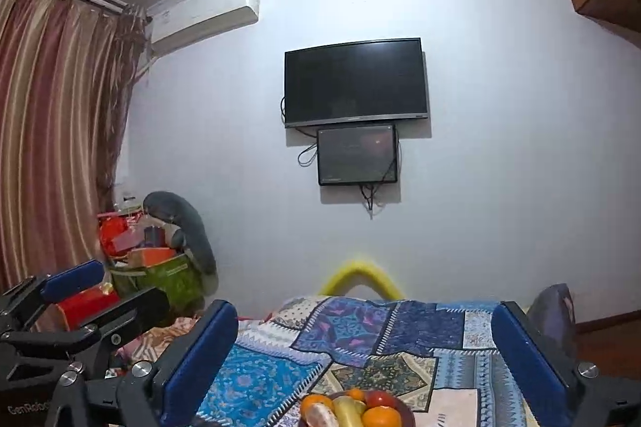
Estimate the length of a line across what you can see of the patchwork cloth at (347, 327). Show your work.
Real size ≈ 19.0 cm
Edge pixels: (310, 316), (379, 338)
Apparent size = √((379 − 310)² + (338 − 316)²) = 72 px
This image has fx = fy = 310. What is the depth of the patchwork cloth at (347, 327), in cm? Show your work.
Distance from the camera = focal length × real size ÷ apparent size = 310 × 19.0 ÷ 72 = 81.8 cm
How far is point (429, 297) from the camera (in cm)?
156.7
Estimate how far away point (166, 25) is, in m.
1.42
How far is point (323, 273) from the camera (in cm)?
162.6
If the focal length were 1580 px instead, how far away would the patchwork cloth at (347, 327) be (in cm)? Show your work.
Distance from the camera = focal length × real size ÷ apparent size = 1580 × 19.0 ÷ 72 = 416.9 cm
